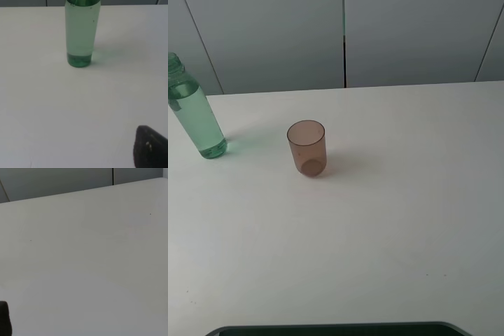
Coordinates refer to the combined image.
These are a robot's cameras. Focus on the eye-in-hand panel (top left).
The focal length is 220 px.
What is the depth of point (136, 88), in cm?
44.0
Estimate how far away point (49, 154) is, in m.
0.35
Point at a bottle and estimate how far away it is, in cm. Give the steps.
Location: (81, 32)
Endpoints: (65, 30), (95, 30)
Apparent size = 95 - 65 = 30 px
Physical size ≈ 5.6 cm
Distance from the camera = focal length · physical size / apparent size = 220 · 5.6 / 30 = 41.1 cm
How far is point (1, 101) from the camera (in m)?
0.44
